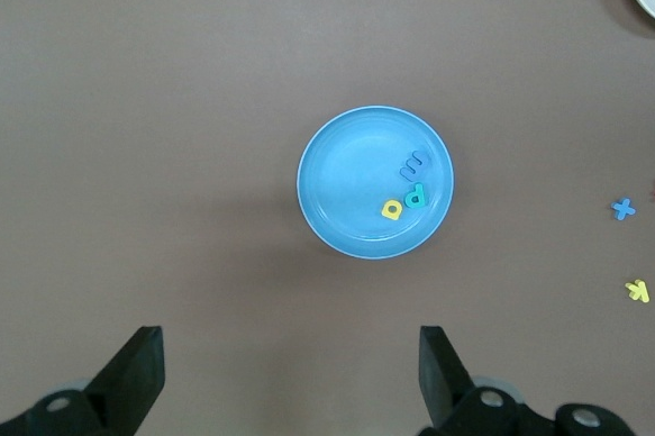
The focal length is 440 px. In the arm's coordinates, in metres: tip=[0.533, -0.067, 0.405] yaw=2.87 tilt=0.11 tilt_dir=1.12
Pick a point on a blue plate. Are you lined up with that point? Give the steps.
Blue plate: at (375, 176)
Where the gripper would land: (318, 159)
Gap right in the picture ≈ 0.073 m
Gap up in the picture ≈ -0.025 m
Picture right, in the arm's axes = (cos(yaw), sin(yaw)) = (cos(2.87), sin(2.87)) = (-0.963, 0.268)
Picture up, in the arm's axes = (-sin(yaw), cos(yaw)) = (-0.268, -0.963)
Move = gap right × picture right + gap up × picture up = 0.073 × (-0.963, 0.268) + (-0.025) × (-0.268, -0.963) = (-0.064, 0.044) m
Goal = tip + move = (0.533, -0.067) + (-0.064, 0.044) = (0.469, -0.023) m
Length of the move = √((-0.064)² + 0.044²) = 0.078 m
Lined up (within 0.02 m)? 0.078 ≥ 0.02, so no
